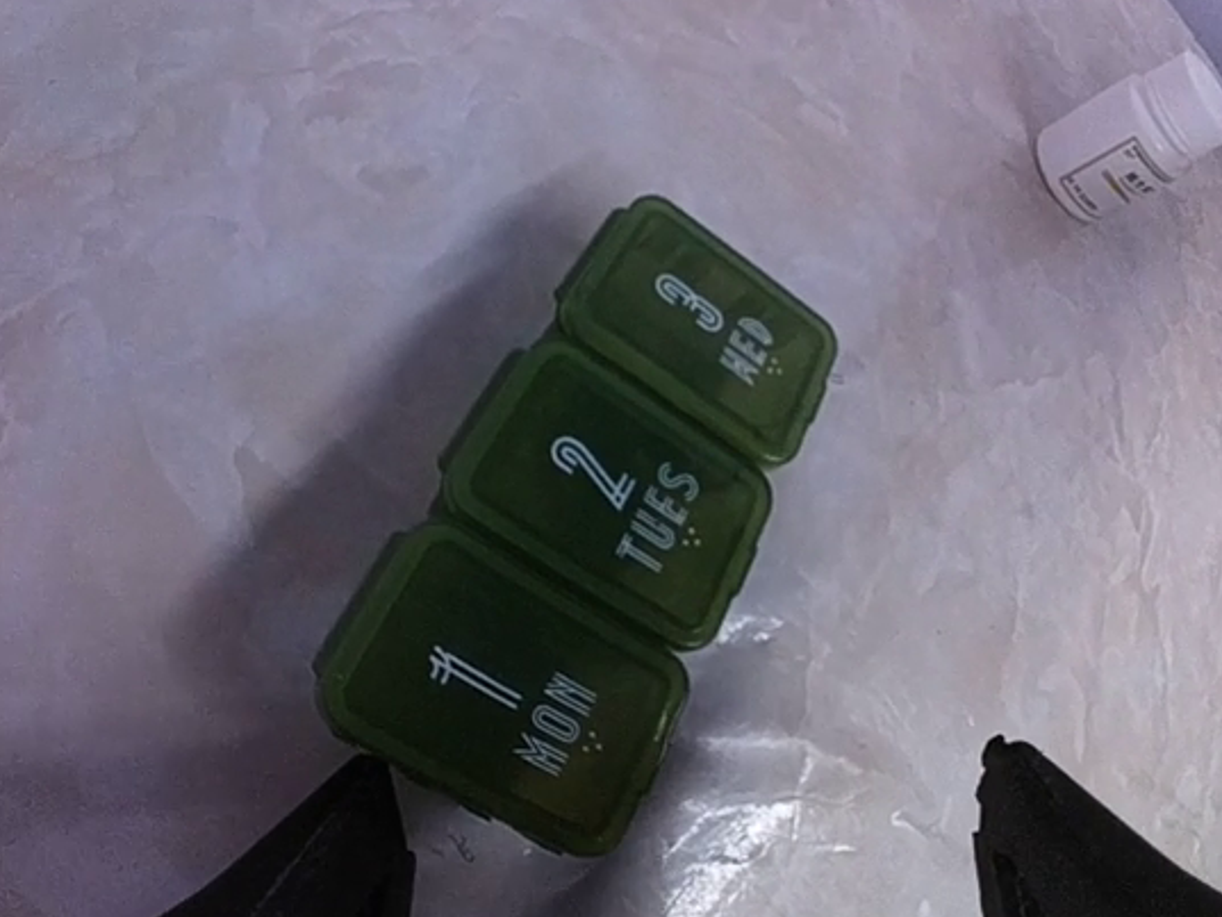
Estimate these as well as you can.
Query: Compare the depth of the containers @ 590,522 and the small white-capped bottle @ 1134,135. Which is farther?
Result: The small white-capped bottle.
